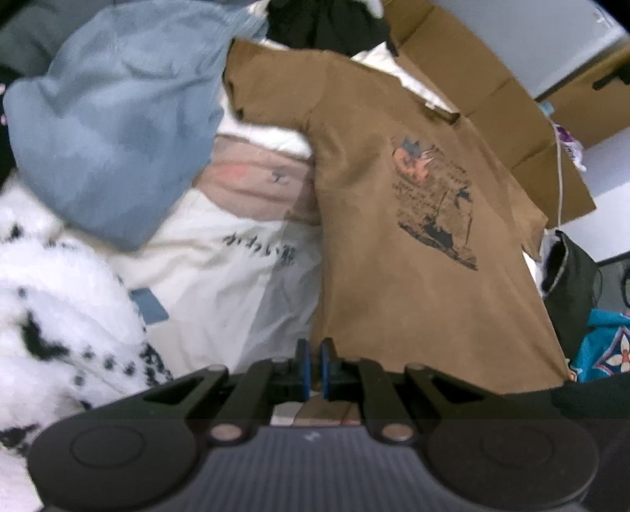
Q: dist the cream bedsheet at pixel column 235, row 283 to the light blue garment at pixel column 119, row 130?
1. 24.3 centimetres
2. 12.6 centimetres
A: 1
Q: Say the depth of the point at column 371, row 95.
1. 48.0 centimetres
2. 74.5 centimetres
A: 1
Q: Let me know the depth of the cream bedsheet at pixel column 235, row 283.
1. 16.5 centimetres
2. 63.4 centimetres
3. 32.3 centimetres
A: 3
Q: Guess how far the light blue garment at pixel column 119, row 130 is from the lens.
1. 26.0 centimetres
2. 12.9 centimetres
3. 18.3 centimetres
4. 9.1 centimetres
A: 1
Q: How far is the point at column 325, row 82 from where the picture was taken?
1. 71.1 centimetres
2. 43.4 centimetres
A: 2
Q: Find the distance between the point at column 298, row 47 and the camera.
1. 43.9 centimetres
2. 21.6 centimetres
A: 1
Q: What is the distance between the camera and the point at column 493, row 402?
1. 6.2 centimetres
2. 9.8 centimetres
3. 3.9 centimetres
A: 1
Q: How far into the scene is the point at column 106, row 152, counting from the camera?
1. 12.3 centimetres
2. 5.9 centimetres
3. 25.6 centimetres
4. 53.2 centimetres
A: 3
